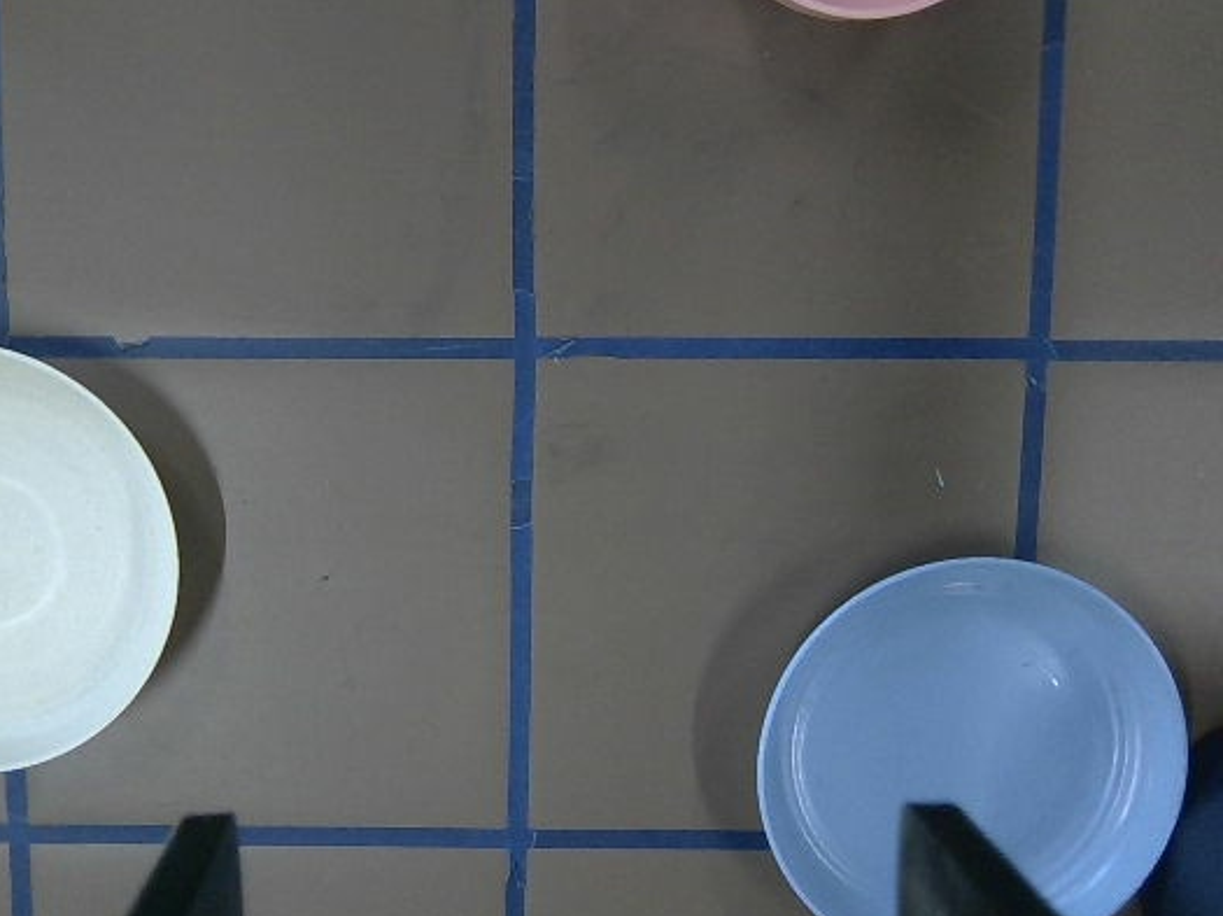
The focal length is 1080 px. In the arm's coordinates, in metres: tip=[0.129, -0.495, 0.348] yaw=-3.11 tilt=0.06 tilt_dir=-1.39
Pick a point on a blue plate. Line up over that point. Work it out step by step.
Blue plate: at (986, 686)
Spot straight below the gripper: (518, 529)
Offset right in the image ≈ 0.221 m
Offset up in the image ≈ -0.080 m
Image right, in the arm's axes = (cos(yaw), sin(yaw)) = (cos(-3.11), sin(-3.11)) = (-1.000, -0.032)
Image up, in the arm's axes = (-sin(yaw), cos(yaw)) = (0.032, -1.000)
Move = offset right * image right + offset up * image up = 0.221 * (-1.000, -0.032) + (-0.080) * (0.032, -1.000) = (-0.224, 0.073) m
Target = tip + move = (0.129, -0.495) + (-0.224, 0.073) = (-0.095, -0.422) m
Length of the move = sqrt((-0.224)^2 + 0.073^2) = 0.236 m
Lined up before moving (within 0.02 m)? 0.236 >= 0.02, so no
